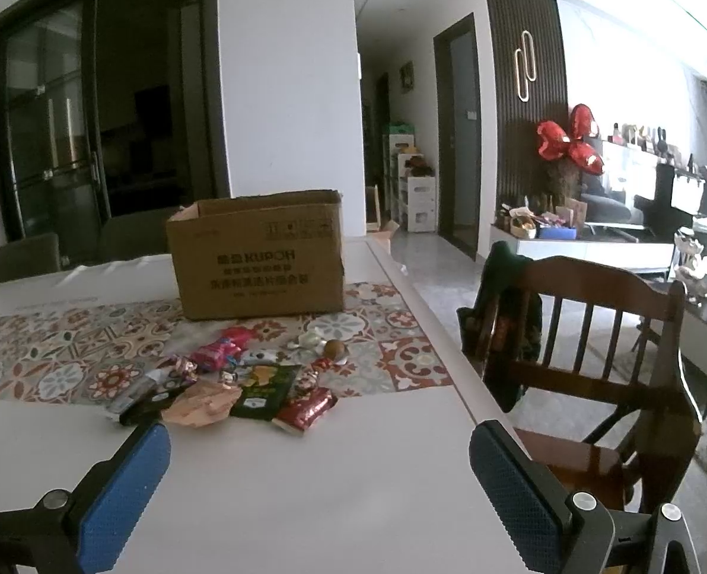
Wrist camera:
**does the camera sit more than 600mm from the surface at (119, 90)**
yes

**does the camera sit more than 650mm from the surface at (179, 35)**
yes

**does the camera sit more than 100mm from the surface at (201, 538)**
yes

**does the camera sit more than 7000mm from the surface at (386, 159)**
no

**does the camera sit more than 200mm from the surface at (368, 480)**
yes

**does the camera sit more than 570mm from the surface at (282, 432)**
no

